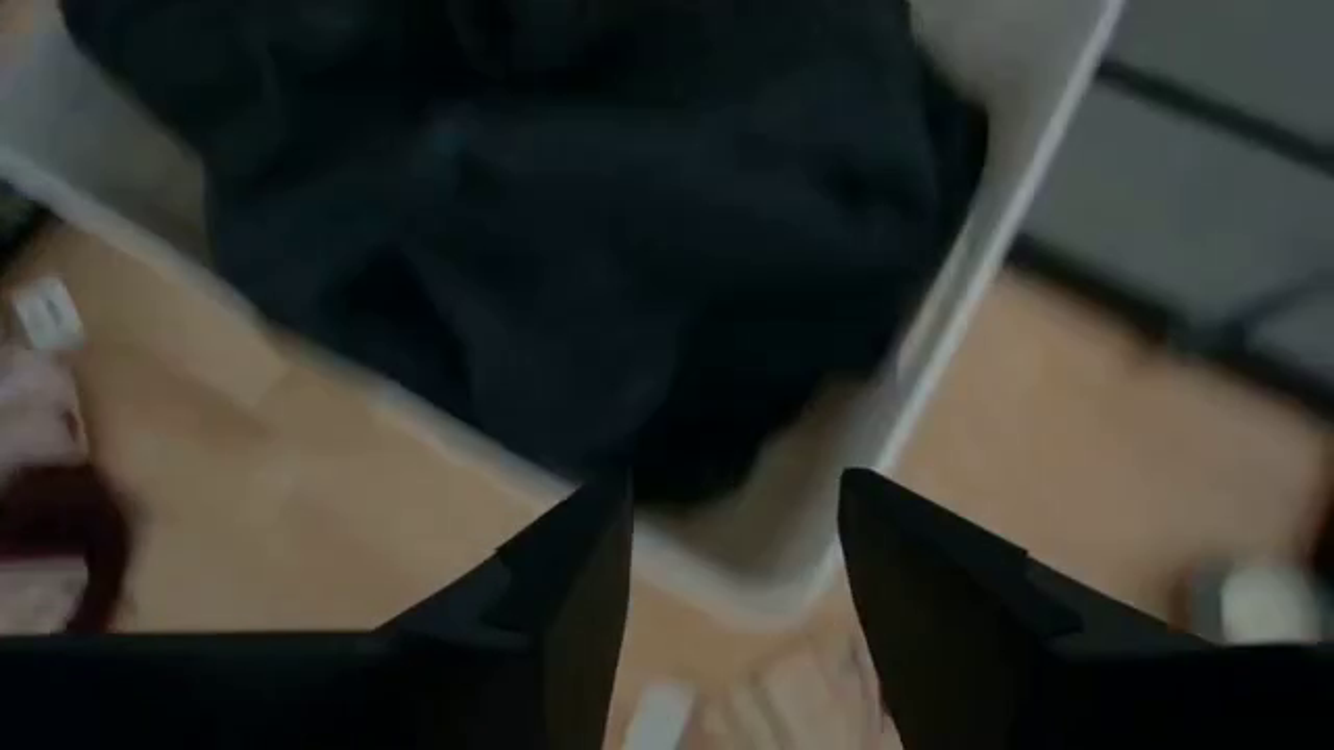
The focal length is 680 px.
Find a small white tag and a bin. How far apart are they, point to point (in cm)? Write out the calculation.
Small white tag: pixel (44, 303), depth ≈ 48.2 cm
Bin: pixel (67, 117), depth ≈ 27.4 cm
Offset in the image plane ≈ 21.1 cm
Depth offset = 48.2 − 27.4 = 20.8 cm
Distance = √(offset in the image plane² + depth offset²) = √(21.1² + 20.8²) = 29.6 cm
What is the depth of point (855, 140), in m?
0.238
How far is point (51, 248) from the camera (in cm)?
49.5
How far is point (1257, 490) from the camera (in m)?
0.408
